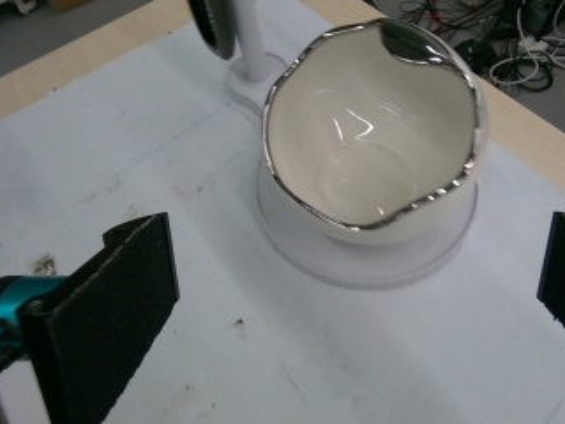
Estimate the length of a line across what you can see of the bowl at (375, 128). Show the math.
Physical span ≈ 12.5 cm
Edge pixels: (263, 132), (486, 132)
Apparent span = 486 − 263 = 223 px
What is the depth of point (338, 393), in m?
0.232
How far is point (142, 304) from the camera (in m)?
0.077
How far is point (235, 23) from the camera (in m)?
0.299
